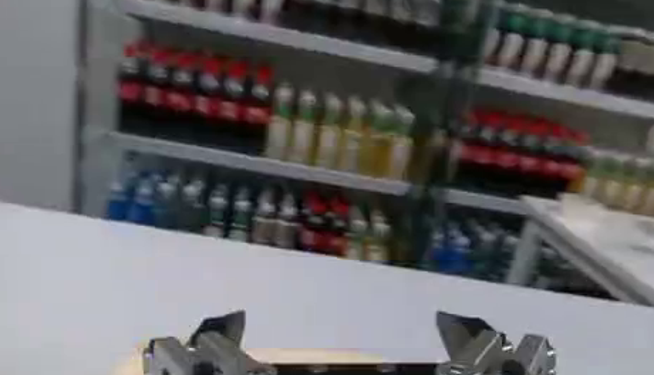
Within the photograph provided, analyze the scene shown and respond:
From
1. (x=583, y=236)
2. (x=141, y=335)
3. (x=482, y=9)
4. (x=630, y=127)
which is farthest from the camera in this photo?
(x=630, y=127)

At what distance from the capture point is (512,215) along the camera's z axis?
1.580m

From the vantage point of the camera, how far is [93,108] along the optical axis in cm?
121.9

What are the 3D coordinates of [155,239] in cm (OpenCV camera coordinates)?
(-21.7, 6.6, 58.6)

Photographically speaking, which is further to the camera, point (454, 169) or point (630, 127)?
point (630, 127)

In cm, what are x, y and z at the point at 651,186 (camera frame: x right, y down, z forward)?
(102.6, -0.1, 149.8)

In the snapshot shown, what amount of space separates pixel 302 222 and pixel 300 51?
0.577 metres

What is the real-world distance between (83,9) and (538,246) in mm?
1299

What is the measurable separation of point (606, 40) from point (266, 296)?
1.366 m

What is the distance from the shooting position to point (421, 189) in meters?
1.334

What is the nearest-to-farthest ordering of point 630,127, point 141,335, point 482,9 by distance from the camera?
point 141,335 → point 482,9 → point 630,127

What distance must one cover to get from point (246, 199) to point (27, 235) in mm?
908

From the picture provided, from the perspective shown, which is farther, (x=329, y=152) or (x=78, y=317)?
(x=329, y=152)

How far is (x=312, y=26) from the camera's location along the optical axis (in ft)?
4.338

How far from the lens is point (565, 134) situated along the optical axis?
1474 millimetres

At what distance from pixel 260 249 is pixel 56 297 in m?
0.255

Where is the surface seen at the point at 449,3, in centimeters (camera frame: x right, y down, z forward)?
(33.4, -50.0, 130.5)

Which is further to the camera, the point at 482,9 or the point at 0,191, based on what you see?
the point at 0,191

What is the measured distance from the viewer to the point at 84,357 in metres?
0.365

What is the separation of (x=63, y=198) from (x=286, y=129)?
1.171 meters

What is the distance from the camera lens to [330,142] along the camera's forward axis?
136.2cm

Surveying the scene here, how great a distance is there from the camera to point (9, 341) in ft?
1.191

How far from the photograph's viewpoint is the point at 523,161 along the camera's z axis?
1.431 metres
